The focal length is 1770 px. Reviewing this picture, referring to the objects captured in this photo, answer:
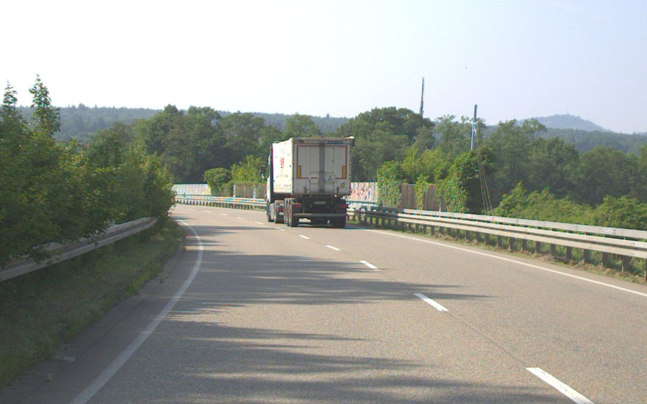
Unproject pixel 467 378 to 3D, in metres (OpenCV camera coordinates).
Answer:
(1.19, 1.46, 14.68)

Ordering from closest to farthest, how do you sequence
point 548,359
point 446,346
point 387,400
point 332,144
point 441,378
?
point 387,400 < point 441,378 < point 548,359 < point 446,346 < point 332,144

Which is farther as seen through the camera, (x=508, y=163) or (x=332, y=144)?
(x=508, y=163)

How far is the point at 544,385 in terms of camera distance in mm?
14185

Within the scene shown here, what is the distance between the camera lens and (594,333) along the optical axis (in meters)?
19.9

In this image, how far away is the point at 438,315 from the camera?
2237 cm

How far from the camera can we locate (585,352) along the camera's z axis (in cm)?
1721

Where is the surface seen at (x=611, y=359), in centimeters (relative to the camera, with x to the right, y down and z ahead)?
(271, 147, 1660)

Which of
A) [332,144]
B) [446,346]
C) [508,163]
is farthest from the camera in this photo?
[508,163]

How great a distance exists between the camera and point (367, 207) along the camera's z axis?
7380cm

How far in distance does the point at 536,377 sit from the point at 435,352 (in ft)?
7.38

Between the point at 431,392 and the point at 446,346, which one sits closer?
the point at 431,392

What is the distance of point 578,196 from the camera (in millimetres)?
69267

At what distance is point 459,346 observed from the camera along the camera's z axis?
17846mm

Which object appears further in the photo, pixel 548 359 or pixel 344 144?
pixel 344 144

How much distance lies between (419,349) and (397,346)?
406 millimetres

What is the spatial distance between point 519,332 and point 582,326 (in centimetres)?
142

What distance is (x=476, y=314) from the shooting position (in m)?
22.3

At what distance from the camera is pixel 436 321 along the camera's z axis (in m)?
21.2

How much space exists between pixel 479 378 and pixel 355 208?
5931cm

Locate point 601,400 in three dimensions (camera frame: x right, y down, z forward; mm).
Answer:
(2079, 1471, 13187)

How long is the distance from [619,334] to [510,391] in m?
6.30

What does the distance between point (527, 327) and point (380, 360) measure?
4626 mm
